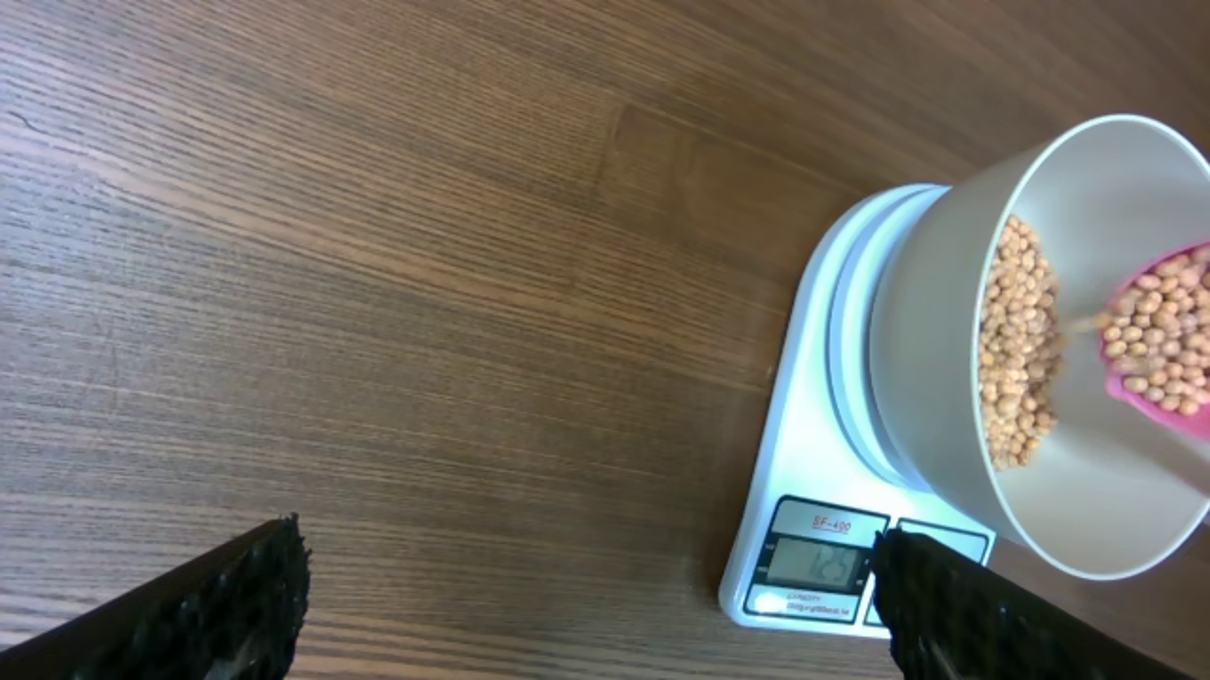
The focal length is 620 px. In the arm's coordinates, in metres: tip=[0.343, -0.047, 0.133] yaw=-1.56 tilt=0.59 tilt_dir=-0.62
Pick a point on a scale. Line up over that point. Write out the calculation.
Scale: at (838, 488)
Where the gripper would land: (462, 433)
Gap right in the picture ≈ 0.160 m
Gap up in the picture ≈ -0.028 m
Picture right, in the arm's axes = (cos(yaw), sin(yaw)) = (cos(-1.56), sin(-1.56)) = (0.011, -1.000)
Picture up, in the arm's axes = (-sin(yaw), cos(yaw)) = (1.000, 0.011)
Move = gap right × picture right + gap up × picture up = 0.160 × (0.011, -1.000) + (-0.028) × (1.000, 0.011) = (-0.026, -0.160) m
Target = tip + move = (0.343, -0.047) + (-0.026, -0.160) = (0.317, -0.207) m
Distance to move = √((-0.026)² + (-0.160)²) = 0.162 m
Lined up already (within 0.02 m)? 0.162 ≥ 0.02, so no
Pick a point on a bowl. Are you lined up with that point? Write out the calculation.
Bowl: at (1103, 507)
Where the gripper would land: (462, 433)
Gap right in the picture ≈ 0.245 m
Gap up in the picture ≈ -0.030 m
Picture right, in the arm's axes = (cos(yaw), sin(yaw)) = (cos(-1.56), sin(-1.56)) = (0.011, -1.000)
Picture up, in the arm's axes = (-sin(yaw), cos(yaw)) = (1.000, 0.011)
Move = gap right × picture right + gap up × picture up = 0.245 × (0.011, -1.000) + (-0.030) × (1.000, 0.011) = (-0.027, -0.245) m
Target = tip + move = (0.343, -0.047) + (-0.027, -0.245) = (0.316, -0.292) m
Distance to move = √((-0.027)² + (-0.245)²) = 0.246 m
Lined up (within 0.02 m)? 0.246 ≥ 0.02, so no
